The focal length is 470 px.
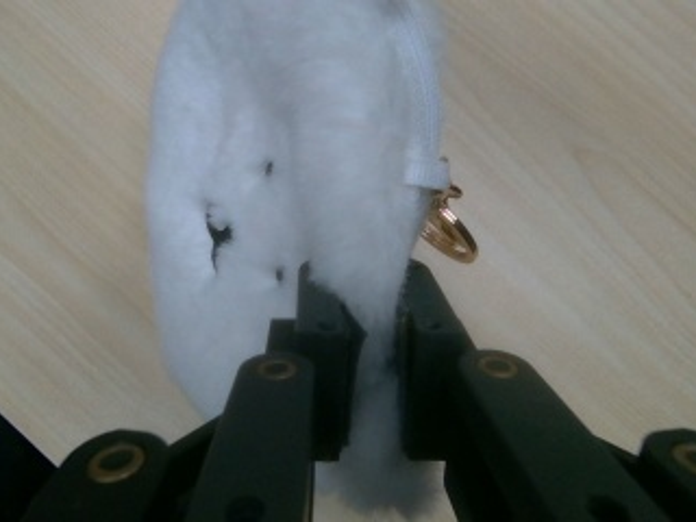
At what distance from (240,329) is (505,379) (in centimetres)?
9.4

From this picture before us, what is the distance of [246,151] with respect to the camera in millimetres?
130

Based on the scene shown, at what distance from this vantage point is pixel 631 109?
213mm

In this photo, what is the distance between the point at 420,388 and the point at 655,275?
17.9cm

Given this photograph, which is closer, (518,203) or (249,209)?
(249,209)

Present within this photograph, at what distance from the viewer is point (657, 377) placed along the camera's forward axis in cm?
21.1

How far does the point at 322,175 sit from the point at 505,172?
5.63 inches

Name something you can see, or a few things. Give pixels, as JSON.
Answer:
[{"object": "gold ring", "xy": [449, 233]}]

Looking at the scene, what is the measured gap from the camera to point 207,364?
0.521ft

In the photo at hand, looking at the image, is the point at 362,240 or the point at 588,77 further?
the point at 588,77

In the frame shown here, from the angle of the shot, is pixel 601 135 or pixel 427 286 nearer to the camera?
pixel 427 286

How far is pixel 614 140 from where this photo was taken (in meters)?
0.212

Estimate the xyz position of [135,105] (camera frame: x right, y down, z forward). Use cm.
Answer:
(-9.5, -7.0, 20.6)

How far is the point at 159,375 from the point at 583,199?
199 millimetres

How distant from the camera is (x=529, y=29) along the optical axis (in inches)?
8.37

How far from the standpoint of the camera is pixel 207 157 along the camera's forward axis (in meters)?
0.142

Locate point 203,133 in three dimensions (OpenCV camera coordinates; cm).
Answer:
(-4.4, -3.9, 14.1)

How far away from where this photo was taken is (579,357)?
0.697 feet
